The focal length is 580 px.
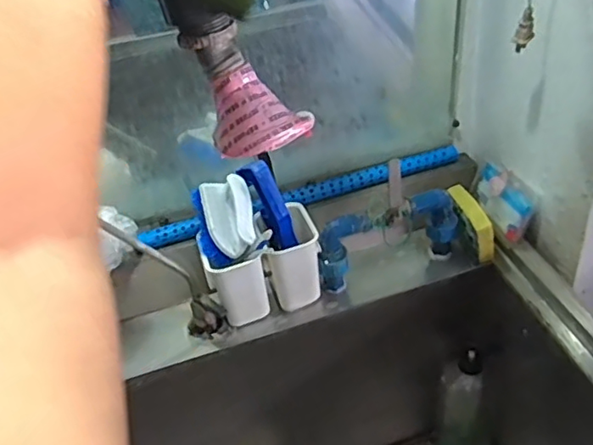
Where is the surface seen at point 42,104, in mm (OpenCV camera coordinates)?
(-70, -33, 165)

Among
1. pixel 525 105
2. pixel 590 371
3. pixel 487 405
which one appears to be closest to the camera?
pixel 590 371

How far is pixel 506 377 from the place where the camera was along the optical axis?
35.63 inches

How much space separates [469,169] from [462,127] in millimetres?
72

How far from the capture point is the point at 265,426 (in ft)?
3.52

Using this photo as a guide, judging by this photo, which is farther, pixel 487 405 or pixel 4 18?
pixel 487 405

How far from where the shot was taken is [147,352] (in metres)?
0.79

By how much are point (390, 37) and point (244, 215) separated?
145.3 cm

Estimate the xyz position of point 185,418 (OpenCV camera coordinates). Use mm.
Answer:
(-191, 338, 1055)

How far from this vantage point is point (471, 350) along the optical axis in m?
0.87

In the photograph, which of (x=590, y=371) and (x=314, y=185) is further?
(x=314, y=185)

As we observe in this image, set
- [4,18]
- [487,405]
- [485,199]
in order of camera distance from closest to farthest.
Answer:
[4,18], [485,199], [487,405]

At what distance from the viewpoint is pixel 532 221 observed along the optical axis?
0.78 meters

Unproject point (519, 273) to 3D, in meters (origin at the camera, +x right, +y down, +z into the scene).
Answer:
(0.311, 0.071, 0.797)

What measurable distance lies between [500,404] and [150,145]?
2.251ft

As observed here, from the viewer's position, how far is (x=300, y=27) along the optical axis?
710 mm

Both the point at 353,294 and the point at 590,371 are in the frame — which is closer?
the point at 590,371

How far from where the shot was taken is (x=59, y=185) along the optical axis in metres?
0.17

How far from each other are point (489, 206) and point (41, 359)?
763 millimetres

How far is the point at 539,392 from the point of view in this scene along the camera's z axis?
85.0cm

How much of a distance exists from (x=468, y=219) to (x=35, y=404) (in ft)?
2.39

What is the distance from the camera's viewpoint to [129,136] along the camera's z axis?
0.75 m

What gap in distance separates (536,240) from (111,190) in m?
0.59
